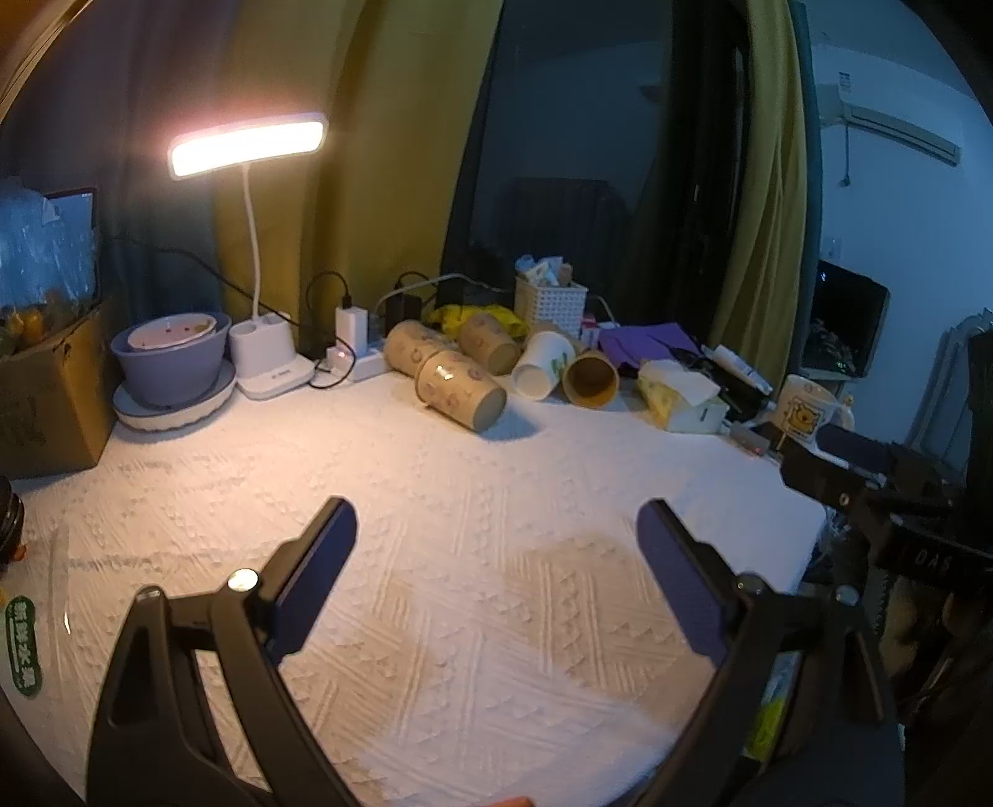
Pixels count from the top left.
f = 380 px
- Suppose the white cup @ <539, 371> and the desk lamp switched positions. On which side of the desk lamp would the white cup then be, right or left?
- Left
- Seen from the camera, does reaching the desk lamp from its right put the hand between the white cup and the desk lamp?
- Yes
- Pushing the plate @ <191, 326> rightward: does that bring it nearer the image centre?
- Yes
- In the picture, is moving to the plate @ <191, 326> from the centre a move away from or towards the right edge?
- Away from
